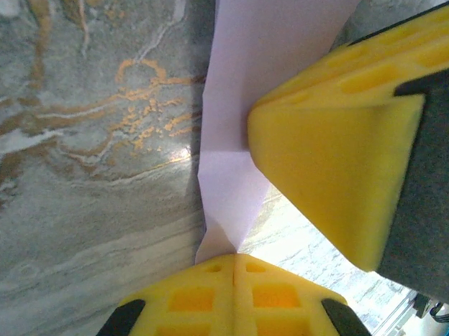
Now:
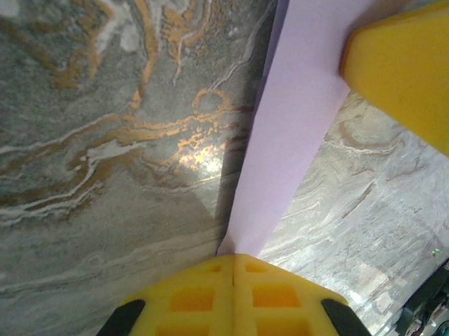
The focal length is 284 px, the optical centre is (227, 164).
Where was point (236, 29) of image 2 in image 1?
out of view
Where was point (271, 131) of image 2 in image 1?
[227, 104]
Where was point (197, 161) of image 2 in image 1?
[137, 147]
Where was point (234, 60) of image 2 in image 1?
[162, 22]
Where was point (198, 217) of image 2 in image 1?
[152, 210]
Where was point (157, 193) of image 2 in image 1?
[91, 188]
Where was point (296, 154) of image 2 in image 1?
hidden
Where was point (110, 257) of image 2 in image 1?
[47, 264]
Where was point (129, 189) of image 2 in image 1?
[52, 186]
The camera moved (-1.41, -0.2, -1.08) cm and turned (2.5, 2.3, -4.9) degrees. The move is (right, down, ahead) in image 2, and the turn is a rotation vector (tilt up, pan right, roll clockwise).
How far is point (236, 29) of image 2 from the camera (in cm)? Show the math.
Same point in image 1: out of view, so can't triangulate
Depth ≈ 6.2 cm
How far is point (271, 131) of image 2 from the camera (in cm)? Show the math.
Same point in image 1: (227, 104)
Lens distortion: small
Without the rotation = (227, 104) rotated by (-2.5, -2.3, 4.9) degrees = (220, 117)
Parallax in x = 220 - 271 = -51 px
Pixels from centre = 220 - 227 = -7 px
Depth = (focal length * move right - pixels from centre * move ahead) / parallax = (284 * (-1.41) - (-7) * (-1.08)) / (-51) = (-400.44 - 7.56) / (-51) = -408 / (-51) = 8.0 cm
